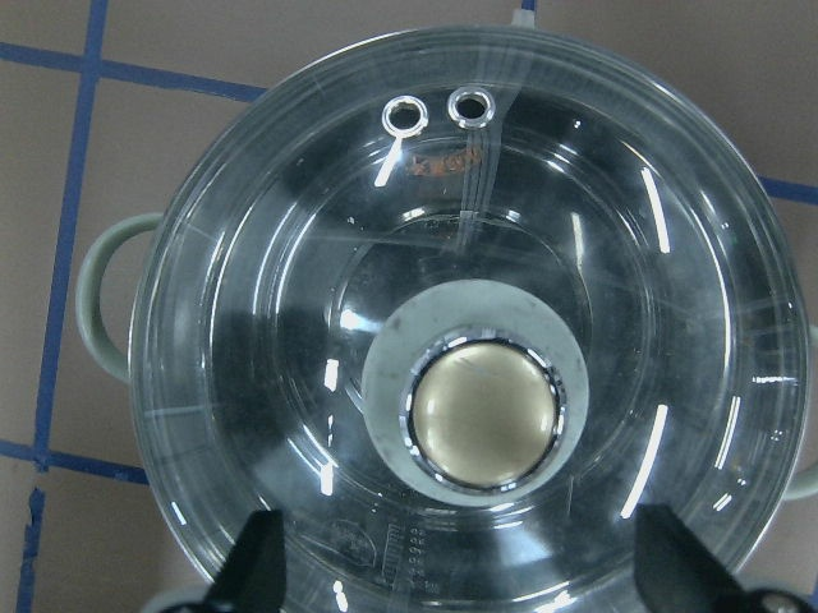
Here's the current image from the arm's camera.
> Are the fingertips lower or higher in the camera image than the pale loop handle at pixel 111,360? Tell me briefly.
In the camera image, the fingertips appear lower than the pale loop handle at pixel 111,360.
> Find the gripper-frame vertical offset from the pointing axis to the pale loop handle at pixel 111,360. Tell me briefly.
Move the gripper 30 millimeters up.
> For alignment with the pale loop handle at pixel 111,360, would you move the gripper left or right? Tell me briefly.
The pale loop handle at pixel 111,360? left.
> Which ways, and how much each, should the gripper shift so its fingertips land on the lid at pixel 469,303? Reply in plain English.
Estimate: 5 millimeters to the right, 57 millimeters up and 22 millimeters forward.
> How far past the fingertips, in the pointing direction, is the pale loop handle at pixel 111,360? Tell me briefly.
73 millimeters.
